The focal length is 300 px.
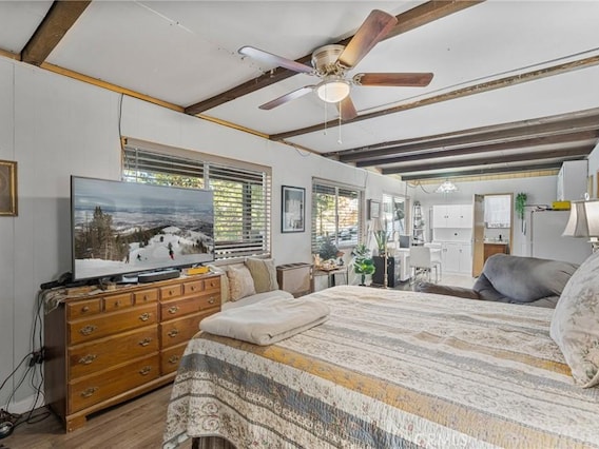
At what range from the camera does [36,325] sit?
2.33 m

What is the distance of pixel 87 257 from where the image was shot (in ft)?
7.48

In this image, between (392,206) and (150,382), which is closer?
(150,382)

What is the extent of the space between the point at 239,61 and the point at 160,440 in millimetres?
2696

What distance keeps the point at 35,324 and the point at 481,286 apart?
12.6ft

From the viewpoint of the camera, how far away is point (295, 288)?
430 centimetres

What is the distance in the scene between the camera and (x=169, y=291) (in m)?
2.60

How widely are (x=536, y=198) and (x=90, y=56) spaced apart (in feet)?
28.9

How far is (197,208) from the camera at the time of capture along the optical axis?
3.06 metres

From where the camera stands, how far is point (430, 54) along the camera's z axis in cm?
217

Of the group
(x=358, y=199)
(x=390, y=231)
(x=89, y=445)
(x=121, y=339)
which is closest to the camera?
(x=89, y=445)

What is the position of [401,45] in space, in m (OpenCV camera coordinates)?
(0.70, -1.23, 2.06)

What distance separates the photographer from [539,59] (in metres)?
2.23

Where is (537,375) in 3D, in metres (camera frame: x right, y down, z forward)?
(0.86, 0.54, 1.08)

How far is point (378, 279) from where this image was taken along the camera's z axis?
617 cm

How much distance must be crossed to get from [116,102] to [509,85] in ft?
11.6

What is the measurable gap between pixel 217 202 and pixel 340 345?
2702mm

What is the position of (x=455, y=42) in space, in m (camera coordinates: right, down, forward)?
(1.05, -1.23, 2.03)

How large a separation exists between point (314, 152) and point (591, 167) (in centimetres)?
474

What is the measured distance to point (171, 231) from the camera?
2.85 m

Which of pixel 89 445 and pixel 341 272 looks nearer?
pixel 89 445

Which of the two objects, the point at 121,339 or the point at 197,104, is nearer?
the point at 121,339

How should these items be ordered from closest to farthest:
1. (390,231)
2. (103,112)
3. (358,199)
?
(103,112) → (358,199) → (390,231)
